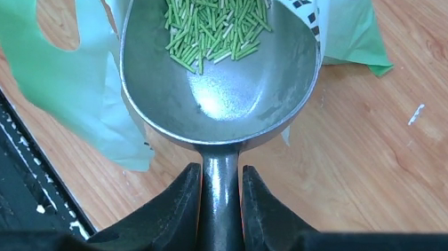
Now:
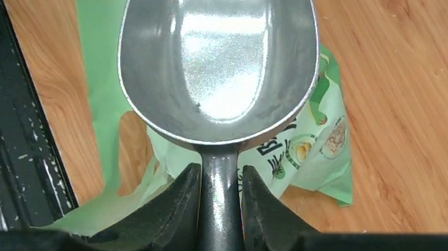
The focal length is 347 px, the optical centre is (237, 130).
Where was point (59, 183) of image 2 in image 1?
[20, 140]
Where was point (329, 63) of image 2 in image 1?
out of view
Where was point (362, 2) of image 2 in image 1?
out of view
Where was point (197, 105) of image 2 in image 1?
moved
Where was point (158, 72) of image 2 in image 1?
moved
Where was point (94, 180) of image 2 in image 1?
[59, 127]
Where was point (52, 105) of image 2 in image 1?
out of view
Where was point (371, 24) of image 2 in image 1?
out of view
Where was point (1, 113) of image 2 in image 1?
out of view
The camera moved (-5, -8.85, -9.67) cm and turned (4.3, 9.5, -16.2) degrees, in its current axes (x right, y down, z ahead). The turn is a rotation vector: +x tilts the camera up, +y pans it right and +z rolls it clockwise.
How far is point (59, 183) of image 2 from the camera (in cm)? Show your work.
Same point in image 1: (20, 140)
Lens distortion: small
Without the rotation = (20, 140) rotated by (-4.3, -9.5, 16.2) degrees = (-66, 91)
Parallax in x = -66 - 59 = -125 px
Pixels from centre = -66 - 237 = -303 px
Depth = (focal length × move right - pixels from centre × move ahead) / parallax = (347 × (-5) - (-303) × (-9.67)) / (-125) = (-1735 - 2930.01) / (-125) = -4665.01 / (-125) = 37.3 cm
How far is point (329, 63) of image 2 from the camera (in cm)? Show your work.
Same point in image 1: out of view, so can't triangulate
Estimated depth ≈ 37.7 cm
